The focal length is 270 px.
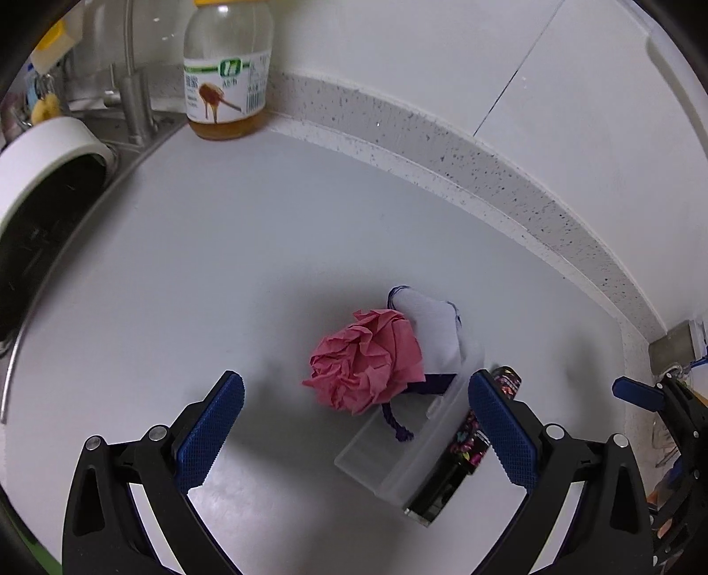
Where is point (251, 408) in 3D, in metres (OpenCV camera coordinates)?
(-0.062, 0.063, 0.141)

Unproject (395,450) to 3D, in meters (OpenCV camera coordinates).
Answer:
(0.024, 0.096, 0.152)

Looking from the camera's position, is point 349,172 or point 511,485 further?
point 349,172

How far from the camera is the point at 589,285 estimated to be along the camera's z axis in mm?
304

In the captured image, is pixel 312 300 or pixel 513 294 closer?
pixel 312 300

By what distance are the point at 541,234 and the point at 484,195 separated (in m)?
0.10

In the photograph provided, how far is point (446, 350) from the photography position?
0.526ft

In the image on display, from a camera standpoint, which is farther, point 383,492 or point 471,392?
point 383,492

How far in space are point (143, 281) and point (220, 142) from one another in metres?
0.17

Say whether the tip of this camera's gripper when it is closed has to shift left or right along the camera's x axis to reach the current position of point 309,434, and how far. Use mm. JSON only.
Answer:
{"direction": "left", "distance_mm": 28}

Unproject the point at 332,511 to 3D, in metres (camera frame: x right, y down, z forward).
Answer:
(-0.015, 0.127, 0.126)

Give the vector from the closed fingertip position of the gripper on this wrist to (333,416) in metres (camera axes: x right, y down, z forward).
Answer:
(-0.014, 0.035, 0.022)

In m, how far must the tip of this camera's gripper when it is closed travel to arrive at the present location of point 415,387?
0.04

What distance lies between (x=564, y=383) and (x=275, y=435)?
27.6cm

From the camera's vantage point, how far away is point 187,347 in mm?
143

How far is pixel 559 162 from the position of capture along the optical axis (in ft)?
0.69

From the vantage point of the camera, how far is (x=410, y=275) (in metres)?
0.21

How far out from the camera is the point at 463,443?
0.15 metres

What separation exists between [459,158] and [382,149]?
0.09m

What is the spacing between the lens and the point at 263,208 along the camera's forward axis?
0.20 m

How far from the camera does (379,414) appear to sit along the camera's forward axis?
0.524 ft

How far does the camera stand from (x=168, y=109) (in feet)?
0.75

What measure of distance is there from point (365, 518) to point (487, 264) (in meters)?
0.24

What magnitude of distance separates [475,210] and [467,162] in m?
0.06

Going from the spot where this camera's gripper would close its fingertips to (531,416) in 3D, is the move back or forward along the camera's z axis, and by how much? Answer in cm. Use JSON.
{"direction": "back", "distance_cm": 5.9}

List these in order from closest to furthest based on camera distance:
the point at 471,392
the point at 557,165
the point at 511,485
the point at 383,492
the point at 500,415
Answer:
the point at 500,415, the point at 471,392, the point at 383,492, the point at 511,485, the point at 557,165

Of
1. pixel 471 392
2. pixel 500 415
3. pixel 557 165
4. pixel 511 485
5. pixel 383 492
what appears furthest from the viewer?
pixel 557 165
